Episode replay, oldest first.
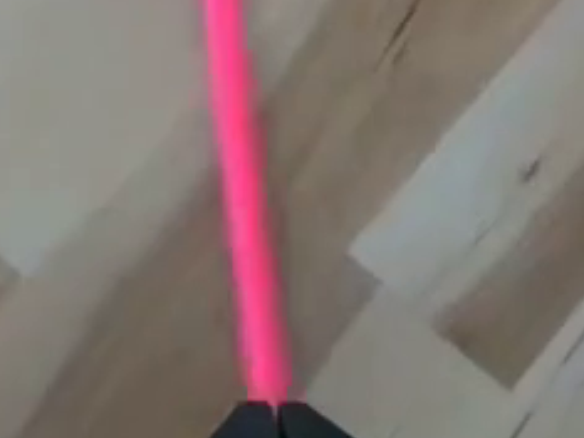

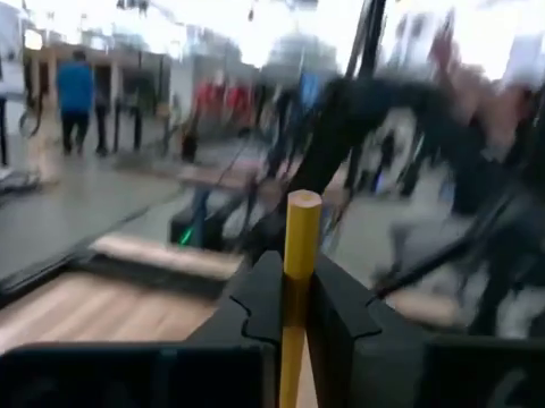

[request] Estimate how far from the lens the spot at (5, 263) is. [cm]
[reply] Its depth is about 251.0 cm.
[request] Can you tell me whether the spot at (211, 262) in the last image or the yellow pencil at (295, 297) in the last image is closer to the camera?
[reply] Pretty sure it's the yellow pencil at (295, 297) in the last image.
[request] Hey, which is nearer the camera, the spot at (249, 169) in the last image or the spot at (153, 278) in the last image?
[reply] The spot at (153, 278) in the last image is nearer the lens.
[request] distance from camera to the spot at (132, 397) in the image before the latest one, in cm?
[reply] That's 15.1 cm.
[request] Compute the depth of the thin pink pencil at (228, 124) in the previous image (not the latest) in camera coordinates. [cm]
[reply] It's roughly 16.8 cm from the lens.
